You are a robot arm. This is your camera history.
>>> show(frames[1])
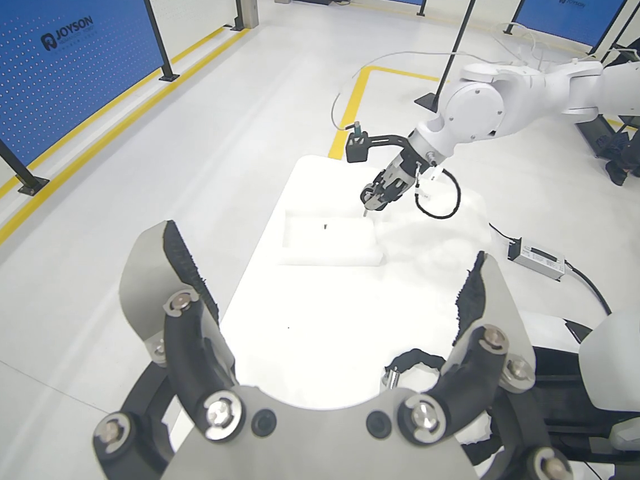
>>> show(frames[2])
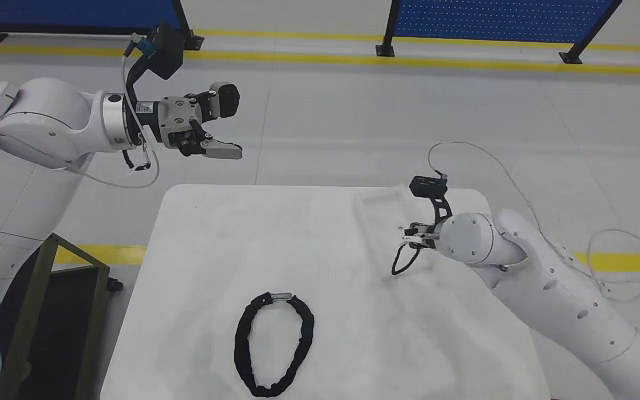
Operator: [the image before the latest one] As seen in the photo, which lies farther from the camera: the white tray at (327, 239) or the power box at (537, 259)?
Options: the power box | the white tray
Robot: the power box
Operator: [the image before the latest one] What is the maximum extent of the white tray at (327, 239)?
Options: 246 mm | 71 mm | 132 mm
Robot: 246 mm
